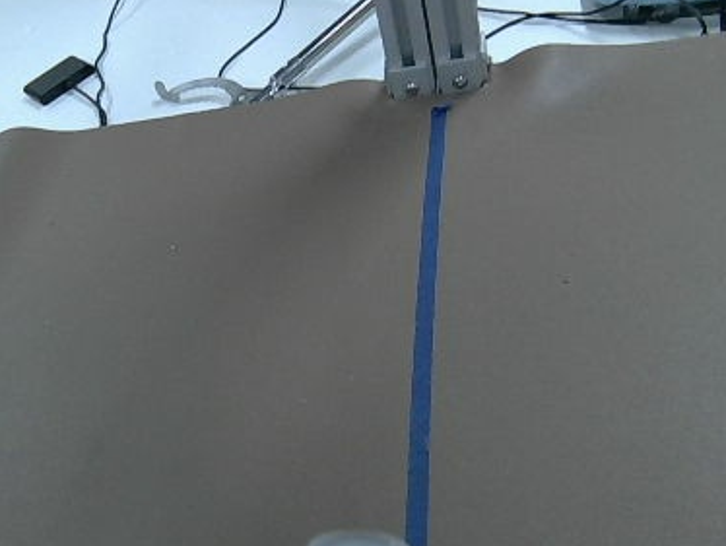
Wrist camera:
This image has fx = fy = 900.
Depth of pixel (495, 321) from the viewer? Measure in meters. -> 0.493
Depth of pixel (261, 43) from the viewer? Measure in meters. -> 0.879
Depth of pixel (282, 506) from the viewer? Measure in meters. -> 0.416
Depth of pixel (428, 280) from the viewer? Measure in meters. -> 0.526
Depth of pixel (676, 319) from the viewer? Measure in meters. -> 0.474
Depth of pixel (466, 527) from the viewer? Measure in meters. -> 0.393
